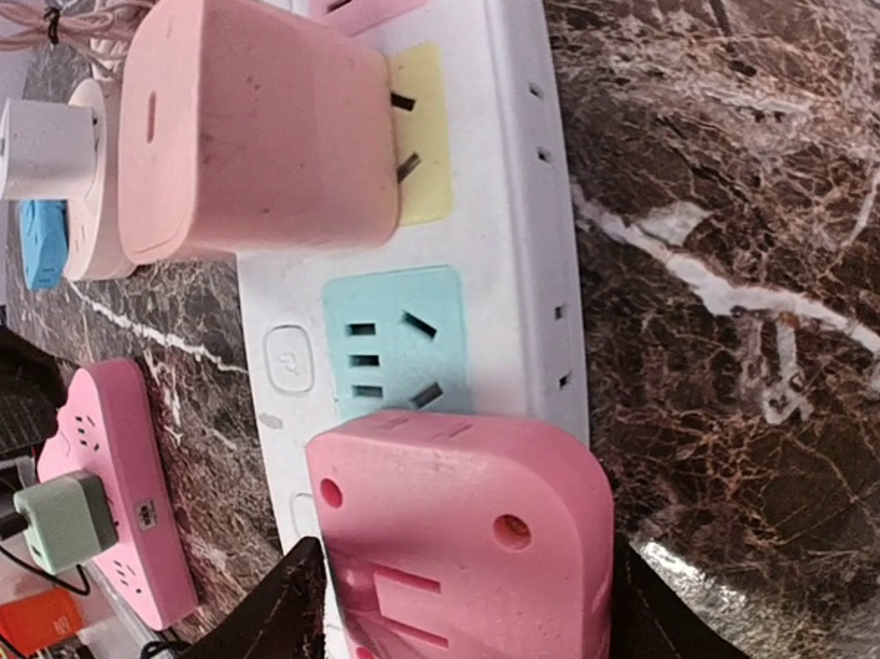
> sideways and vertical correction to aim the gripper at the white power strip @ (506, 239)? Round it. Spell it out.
Right: one centimetre / up: six centimetres
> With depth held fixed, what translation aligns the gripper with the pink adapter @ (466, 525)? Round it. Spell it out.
Right: zero centimetres / up: three centimetres
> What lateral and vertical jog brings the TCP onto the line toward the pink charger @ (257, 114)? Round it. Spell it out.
Left: three centimetres / up: eight centimetres
